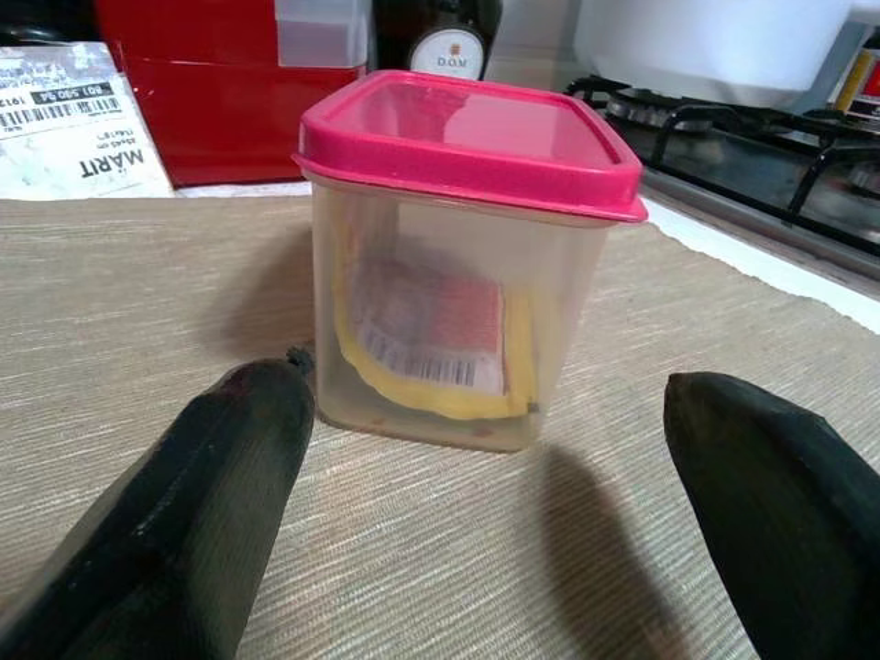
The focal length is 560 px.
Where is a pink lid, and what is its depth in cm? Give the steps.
Position in the image: (564, 164)
Endpoints: (303, 116), (639, 164)
Span in pixels = √((639 - 303)² + (164 - 116)²) = 339 px
True span ≈ 6.0 cm
Distance from the camera = focal length × true span / span in pixels = 560 × 6.0 / 339 = 9.9 cm
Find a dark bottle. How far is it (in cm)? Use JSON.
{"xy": [444, 37], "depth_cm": 39.2}
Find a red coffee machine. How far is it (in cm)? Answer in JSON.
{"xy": [224, 74], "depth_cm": 23.7}
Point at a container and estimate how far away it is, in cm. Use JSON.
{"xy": [469, 198], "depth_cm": 9.5}
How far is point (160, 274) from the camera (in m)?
0.178
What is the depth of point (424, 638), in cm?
8.9
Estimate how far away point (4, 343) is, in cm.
13.9
